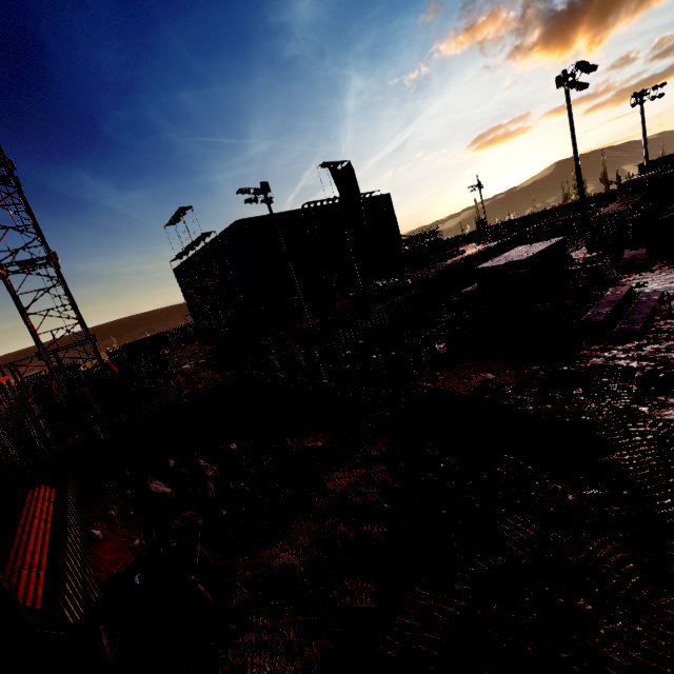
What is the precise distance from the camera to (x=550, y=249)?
41.1ft

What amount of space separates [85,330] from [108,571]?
14.0 meters

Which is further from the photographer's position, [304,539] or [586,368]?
[586,368]

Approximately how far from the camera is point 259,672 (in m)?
4.46

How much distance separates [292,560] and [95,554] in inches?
393

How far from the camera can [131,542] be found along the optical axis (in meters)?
12.8

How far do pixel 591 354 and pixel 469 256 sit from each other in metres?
45.1

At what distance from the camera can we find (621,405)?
738cm

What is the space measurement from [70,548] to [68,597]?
2.13 metres

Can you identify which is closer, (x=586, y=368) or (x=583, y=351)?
(x=586, y=368)

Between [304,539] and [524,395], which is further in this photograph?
[524,395]

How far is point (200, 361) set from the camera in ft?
100

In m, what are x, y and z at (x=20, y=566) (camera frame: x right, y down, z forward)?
(-6.74, 4.88, 7.18)

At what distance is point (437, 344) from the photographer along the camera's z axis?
36.7 metres

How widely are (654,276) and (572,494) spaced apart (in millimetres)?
14624

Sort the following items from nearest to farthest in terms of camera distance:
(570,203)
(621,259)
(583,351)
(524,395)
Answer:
(524,395) < (583,351) < (621,259) < (570,203)

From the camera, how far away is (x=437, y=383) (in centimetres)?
1116

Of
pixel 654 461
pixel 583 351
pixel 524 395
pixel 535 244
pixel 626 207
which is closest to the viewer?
pixel 654 461

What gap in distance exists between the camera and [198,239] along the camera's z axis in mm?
39312

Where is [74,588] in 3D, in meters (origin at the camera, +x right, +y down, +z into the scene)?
(-6.48, 6.19, 8.30)

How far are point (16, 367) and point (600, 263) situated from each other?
35.5 m

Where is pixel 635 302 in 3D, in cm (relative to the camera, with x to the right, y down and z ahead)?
(1038, -119, 1172)

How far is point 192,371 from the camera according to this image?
27234 millimetres
